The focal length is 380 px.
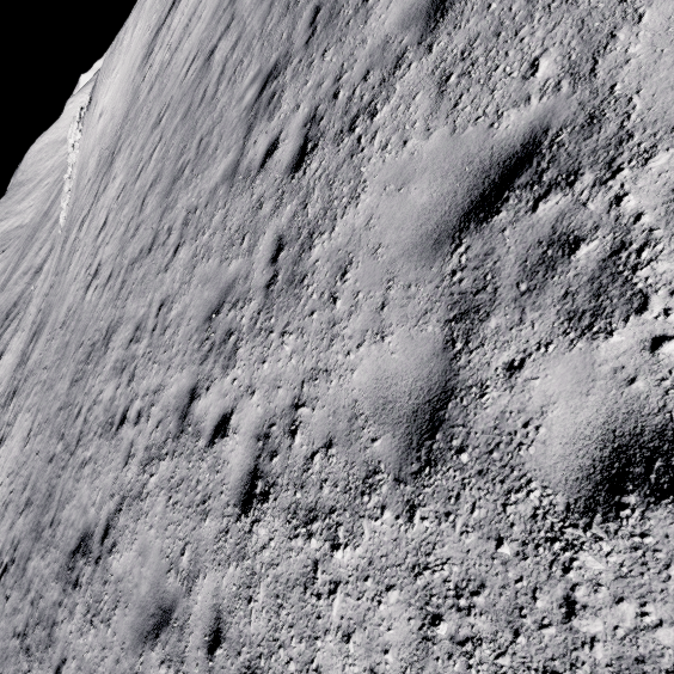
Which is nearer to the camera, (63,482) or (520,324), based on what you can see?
(520,324)

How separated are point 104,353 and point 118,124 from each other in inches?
707

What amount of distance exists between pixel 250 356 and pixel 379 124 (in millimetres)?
2980

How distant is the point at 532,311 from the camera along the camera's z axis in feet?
7.71

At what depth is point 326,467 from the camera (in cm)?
327

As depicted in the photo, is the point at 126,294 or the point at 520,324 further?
the point at 126,294

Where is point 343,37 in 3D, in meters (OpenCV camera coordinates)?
(0.08, -4.04, 5.01)

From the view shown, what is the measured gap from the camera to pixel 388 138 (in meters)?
3.78

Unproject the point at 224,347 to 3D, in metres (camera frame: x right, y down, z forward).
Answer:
(-1.56, 0.13, 5.25)

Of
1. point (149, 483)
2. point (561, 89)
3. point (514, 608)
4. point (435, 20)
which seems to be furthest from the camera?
point (149, 483)

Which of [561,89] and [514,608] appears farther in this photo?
[561,89]

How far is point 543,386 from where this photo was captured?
86.8 inches

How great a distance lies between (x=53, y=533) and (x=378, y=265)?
10.6 meters

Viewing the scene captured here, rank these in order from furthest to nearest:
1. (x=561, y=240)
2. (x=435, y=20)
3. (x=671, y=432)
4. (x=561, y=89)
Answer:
(x=435, y=20) → (x=561, y=89) → (x=561, y=240) → (x=671, y=432)

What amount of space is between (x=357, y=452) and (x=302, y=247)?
2446mm

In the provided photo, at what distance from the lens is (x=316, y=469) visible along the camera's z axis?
3363mm

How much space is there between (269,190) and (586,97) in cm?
404

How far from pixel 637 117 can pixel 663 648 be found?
8.64ft

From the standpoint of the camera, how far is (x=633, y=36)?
2.30 metres

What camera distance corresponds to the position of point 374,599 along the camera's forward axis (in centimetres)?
265

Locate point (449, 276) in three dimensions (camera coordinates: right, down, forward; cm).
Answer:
(84, -45, 284)

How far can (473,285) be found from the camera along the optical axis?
2683 mm

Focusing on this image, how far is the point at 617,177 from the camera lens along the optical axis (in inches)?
86.0
